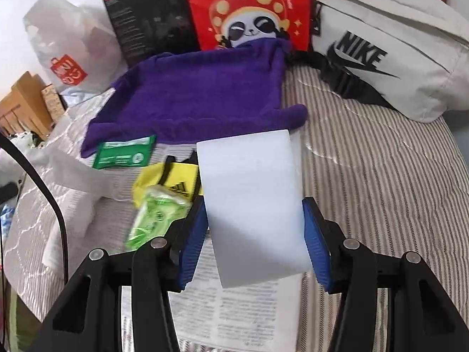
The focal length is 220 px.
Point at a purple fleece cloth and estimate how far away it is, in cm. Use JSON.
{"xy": [190, 97], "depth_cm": 36.8}
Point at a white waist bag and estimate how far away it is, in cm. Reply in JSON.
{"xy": [389, 32], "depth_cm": 24.1}
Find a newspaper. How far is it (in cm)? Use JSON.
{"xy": [251, 319], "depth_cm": 15.2}
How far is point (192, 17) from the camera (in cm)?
37.4
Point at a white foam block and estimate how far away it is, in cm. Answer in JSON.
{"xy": [251, 188], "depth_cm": 10.5}
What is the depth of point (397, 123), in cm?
28.8
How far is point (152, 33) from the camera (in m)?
0.40
